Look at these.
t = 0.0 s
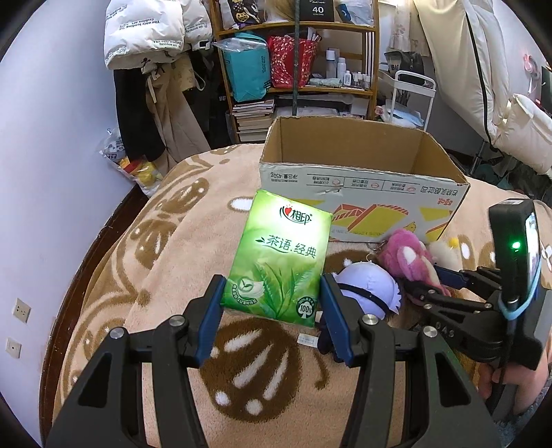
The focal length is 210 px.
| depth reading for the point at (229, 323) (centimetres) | 20.7 |
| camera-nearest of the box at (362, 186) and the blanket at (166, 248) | box |
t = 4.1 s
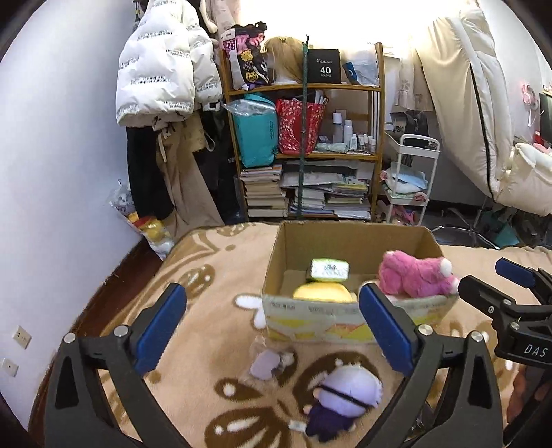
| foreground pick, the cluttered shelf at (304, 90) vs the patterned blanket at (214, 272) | patterned blanket |
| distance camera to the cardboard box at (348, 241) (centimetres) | 31.9 |
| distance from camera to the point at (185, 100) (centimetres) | 58.5 |
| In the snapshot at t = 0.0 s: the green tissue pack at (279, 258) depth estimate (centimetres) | 11.1 |
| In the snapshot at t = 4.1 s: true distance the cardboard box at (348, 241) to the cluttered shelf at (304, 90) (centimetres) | 69.0 |
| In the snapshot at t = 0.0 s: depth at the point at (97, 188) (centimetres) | 78.6 |
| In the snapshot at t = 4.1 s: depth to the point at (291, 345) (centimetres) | 26.2 |
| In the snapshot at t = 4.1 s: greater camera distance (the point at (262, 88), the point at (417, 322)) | point at (262, 88) |
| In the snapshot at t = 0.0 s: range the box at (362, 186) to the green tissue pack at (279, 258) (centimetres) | 12.7 |
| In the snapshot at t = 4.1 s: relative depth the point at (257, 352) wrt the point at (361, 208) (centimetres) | -78.6 |
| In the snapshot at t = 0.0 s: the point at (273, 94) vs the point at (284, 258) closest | point at (284, 258) |
